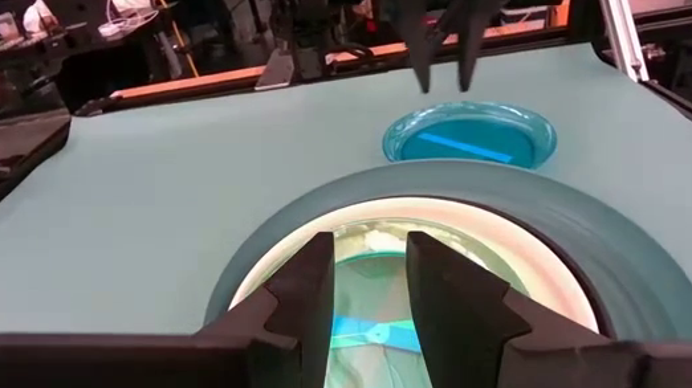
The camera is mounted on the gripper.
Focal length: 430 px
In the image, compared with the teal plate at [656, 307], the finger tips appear higher.
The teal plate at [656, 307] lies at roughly 21.8 cm from the camera.
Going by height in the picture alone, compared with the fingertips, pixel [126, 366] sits lower.
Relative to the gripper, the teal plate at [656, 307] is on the right.
